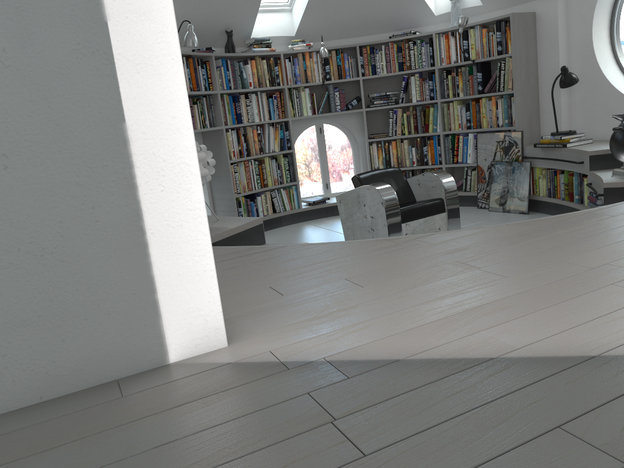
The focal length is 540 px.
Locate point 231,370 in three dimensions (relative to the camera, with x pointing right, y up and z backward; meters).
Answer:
(-0.20, -0.38, -1.34)

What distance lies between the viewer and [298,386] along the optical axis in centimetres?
122

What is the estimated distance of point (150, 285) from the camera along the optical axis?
4.53 feet

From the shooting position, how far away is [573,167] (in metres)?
5.01

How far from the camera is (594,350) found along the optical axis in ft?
4.01

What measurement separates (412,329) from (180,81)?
0.89 m

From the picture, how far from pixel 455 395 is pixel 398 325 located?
40 cm

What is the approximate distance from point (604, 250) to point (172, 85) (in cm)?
157

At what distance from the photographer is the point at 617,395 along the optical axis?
104cm

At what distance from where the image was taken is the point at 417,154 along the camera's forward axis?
261 inches

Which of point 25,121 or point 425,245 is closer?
point 25,121

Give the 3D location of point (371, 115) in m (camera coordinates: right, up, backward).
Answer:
(0.76, 1.31, -6.93)

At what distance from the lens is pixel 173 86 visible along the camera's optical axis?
135cm

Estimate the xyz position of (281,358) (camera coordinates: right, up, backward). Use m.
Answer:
(-0.08, -0.36, -1.37)

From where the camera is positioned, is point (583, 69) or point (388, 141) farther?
point (388, 141)

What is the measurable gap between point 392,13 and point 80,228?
587 centimetres

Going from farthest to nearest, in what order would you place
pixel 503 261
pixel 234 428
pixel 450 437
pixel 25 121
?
pixel 503 261, pixel 25 121, pixel 234 428, pixel 450 437

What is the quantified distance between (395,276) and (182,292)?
80 centimetres

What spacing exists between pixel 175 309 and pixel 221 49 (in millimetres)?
5366

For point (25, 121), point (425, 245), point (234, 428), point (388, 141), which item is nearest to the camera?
point (234, 428)

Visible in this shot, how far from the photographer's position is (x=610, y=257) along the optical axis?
1838mm

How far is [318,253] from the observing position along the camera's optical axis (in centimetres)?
237

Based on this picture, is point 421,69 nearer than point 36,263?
No
